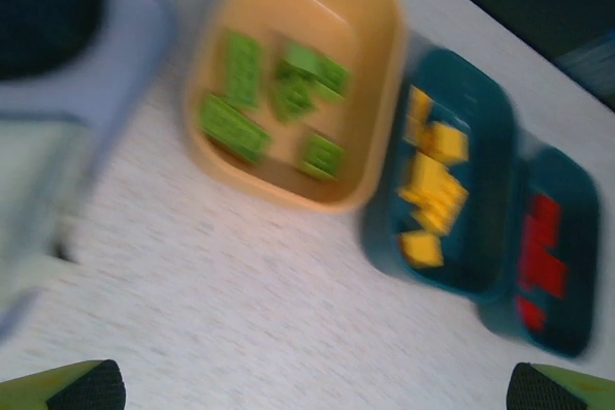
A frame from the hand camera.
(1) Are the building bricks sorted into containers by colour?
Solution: Yes, each container holds bricks of a single colour.
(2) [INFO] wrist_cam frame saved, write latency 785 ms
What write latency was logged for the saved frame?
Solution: 785 ms
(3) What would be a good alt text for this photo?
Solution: A slightly blurry view from above of small containers of toy bricks on a pale speckled surface.
(4) How much lateral travel brings the tool tip in line with the point at pixel (30, 20)?
Solution: Left by 20.1 centimeters
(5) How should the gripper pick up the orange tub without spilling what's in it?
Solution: Grip it firmly by one side wall, keep it level and lift it slowly so the bricks stay inside.
